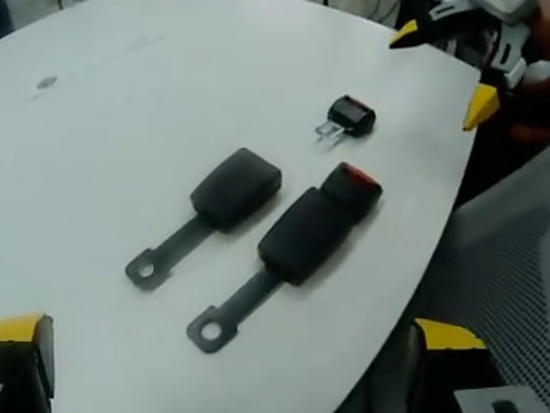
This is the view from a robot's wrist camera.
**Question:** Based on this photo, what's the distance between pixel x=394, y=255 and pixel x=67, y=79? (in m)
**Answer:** Around 0.51 metres, point to point.

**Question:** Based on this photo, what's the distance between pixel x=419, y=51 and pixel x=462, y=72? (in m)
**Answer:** Around 0.11 metres, point to point.

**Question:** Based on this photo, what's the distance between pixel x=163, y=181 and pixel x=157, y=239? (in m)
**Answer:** Around 0.07 metres, point to point.

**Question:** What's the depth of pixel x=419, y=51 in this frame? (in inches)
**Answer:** Estimated at 23 inches.

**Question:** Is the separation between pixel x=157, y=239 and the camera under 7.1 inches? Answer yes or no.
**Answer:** no

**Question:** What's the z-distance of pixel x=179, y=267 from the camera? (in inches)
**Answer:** Around 9 inches.

